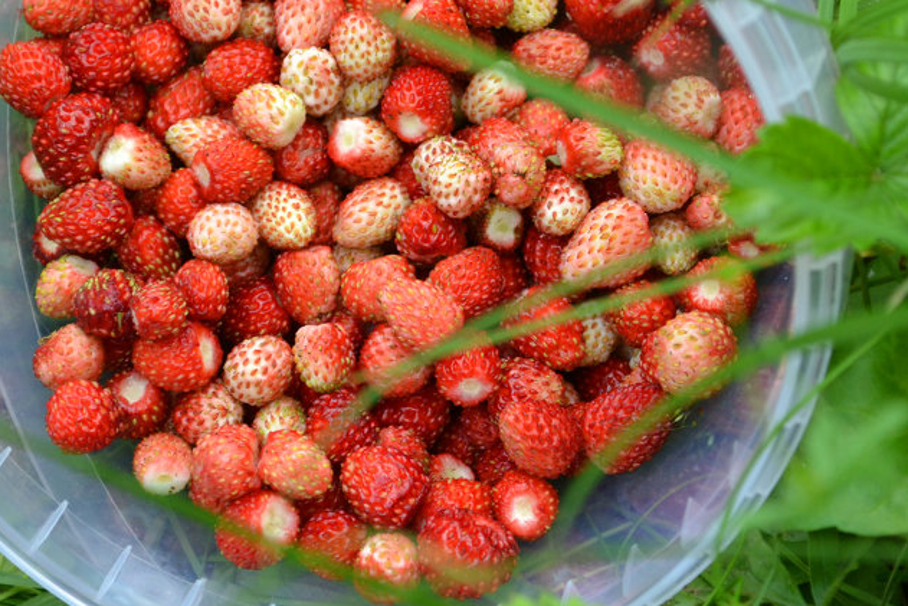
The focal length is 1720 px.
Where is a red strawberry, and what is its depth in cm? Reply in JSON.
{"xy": [465, 554], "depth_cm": 23.2}
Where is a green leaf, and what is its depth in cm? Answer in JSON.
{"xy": [877, 448], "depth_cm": 21.2}
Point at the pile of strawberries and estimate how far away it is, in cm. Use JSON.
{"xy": [361, 180], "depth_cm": 26.9}
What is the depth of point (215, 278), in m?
0.254
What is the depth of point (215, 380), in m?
0.258
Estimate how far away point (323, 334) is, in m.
0.253
